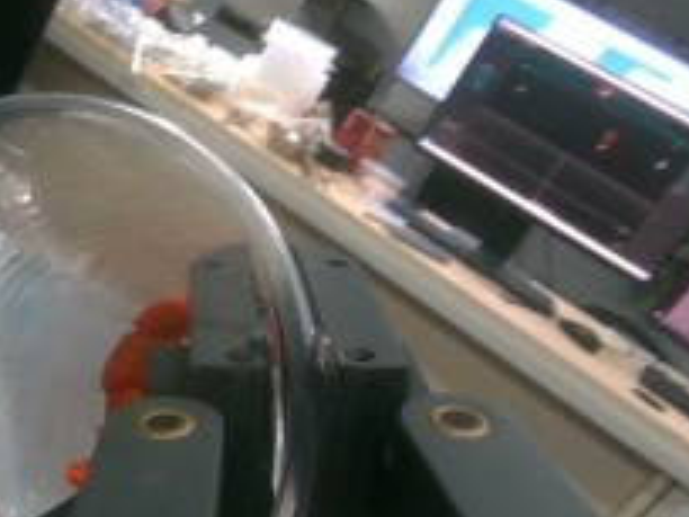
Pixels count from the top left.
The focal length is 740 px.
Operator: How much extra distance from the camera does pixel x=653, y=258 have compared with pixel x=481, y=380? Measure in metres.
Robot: 0.24 metres
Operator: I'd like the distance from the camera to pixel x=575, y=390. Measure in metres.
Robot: 1.40 metres
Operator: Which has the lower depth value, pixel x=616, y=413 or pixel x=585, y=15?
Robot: pixel x=616, y=413
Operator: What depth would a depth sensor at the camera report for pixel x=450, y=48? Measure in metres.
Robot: 4.07 metres
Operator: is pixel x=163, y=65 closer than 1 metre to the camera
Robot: no
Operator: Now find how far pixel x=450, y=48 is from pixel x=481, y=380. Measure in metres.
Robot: 2.95 metres
